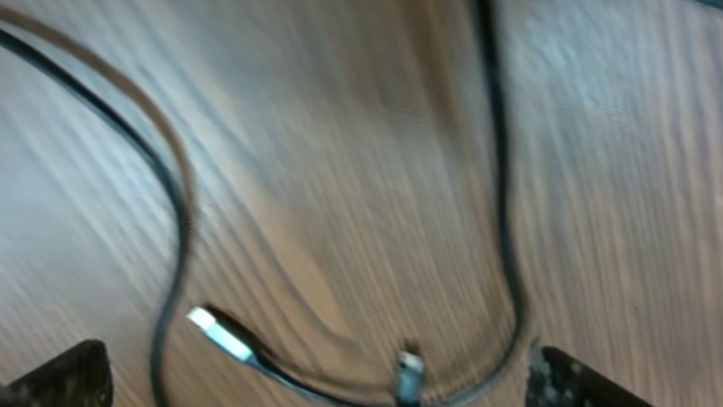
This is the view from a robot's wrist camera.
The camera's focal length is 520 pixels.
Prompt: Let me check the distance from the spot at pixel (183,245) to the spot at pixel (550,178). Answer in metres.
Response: 0.138 m.

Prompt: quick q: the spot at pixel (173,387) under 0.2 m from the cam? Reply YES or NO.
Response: NO.

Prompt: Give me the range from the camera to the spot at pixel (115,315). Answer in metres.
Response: 0.225 m.

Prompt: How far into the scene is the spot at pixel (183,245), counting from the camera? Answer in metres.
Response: 0.202 m.

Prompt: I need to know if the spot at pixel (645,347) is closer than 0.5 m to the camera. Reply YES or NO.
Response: YES.

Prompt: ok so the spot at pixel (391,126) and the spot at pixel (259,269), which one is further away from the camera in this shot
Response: The spot at pixel (259,269).

